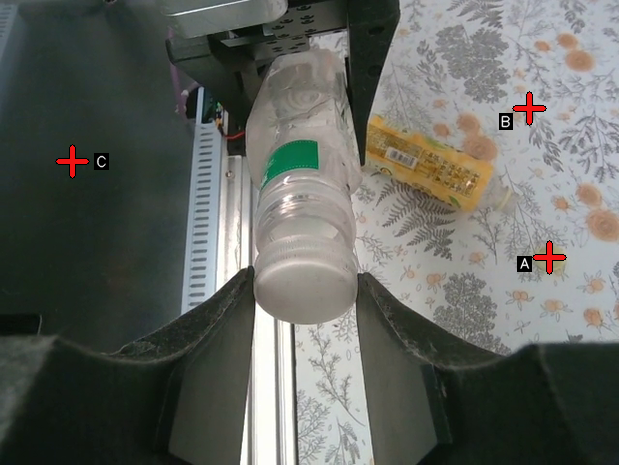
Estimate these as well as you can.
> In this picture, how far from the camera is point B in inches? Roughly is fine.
21 inches
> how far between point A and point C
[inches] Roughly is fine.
25 inches
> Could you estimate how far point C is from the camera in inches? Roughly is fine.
21 inches
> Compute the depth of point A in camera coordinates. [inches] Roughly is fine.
17 inches
